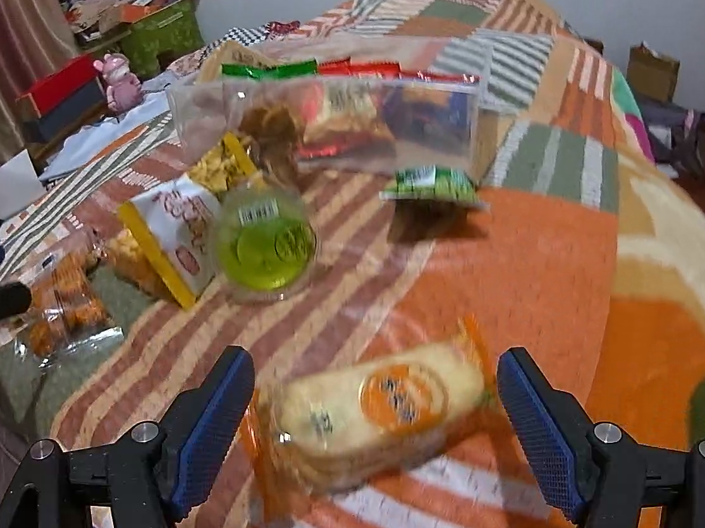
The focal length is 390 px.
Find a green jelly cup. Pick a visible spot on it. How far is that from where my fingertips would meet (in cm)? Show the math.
Where the fingertips would meet: at (375, 364), depth ≈ 12.9 cm
Green jelly cup: at (263, 247), depth ≈ 18.6 cm
Forward = object depth − fingertip depth = 18.6 − 12.9 = 5.7 cm
Right of the fingertips ≈ -5.4 cm
Down from the fingertips ≈ -4.1 cm
Total distance = √(forward² + right² + down²) = √(5.7² + (-5.4)² + (-4.1)²) = 8.9 cm
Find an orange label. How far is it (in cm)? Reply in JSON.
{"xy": [384, 405], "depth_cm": 12.5}
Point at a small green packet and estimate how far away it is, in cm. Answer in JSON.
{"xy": [435, 185], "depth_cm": 20.3}
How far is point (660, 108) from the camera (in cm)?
108.8
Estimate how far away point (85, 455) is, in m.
0.062
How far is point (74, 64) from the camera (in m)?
0.845
